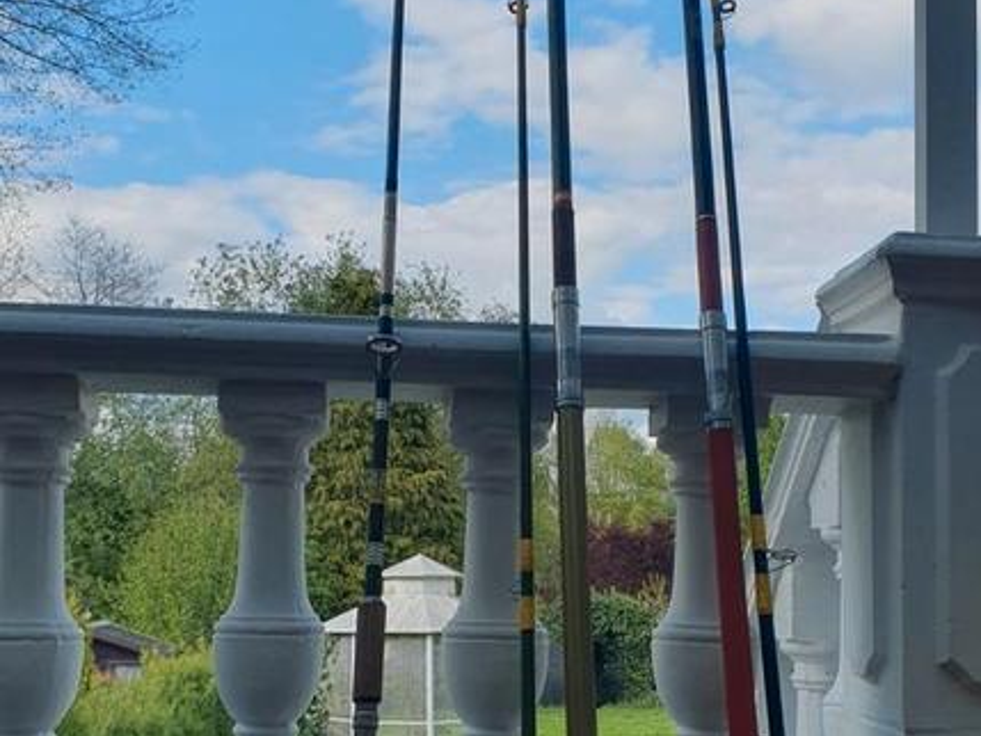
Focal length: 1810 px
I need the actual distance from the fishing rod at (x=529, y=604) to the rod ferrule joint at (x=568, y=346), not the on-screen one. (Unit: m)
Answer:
0.28 m
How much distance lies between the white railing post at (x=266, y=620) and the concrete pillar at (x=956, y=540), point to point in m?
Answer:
0.80 m
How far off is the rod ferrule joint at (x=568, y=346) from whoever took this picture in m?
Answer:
1.92 m
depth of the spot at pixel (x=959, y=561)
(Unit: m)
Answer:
2.09 m
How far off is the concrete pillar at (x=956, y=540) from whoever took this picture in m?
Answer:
2.10 m
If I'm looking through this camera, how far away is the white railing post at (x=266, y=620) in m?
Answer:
2.05 m
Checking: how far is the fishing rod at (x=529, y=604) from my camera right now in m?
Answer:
1.92 m
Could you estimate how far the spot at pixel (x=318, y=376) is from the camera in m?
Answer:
2.06 m
